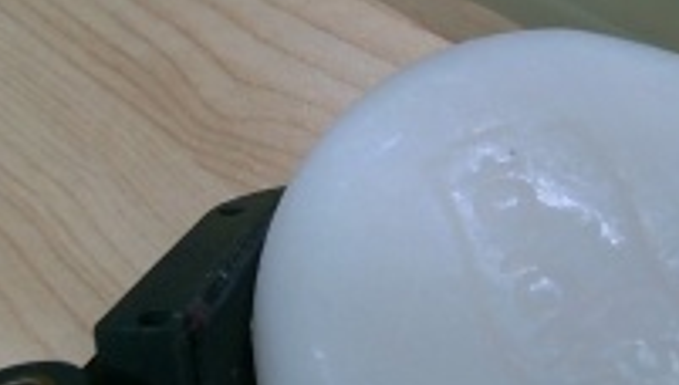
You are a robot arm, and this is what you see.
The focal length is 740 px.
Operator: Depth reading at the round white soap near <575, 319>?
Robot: 6.4 cm.
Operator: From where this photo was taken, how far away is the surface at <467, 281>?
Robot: 6.7 cm.
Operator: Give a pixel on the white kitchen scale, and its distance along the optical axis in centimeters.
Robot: Can't see any white kitchen scale.
